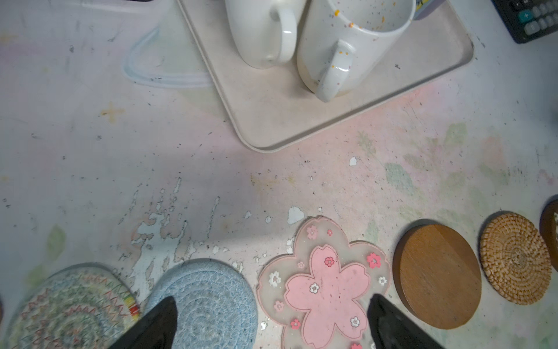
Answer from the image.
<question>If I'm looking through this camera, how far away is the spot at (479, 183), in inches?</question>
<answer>10.8 inches</answer>
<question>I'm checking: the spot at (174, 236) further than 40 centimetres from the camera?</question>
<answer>no</answer>
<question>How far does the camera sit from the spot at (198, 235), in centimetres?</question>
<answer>21.0 centimetres</answer>
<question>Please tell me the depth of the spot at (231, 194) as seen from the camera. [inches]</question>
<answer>8.7 inches</answer>
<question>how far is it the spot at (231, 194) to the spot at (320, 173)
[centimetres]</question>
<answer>11.0 centimetres</answer>
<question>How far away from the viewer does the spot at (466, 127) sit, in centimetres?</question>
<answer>28.8 centimetres</answer>
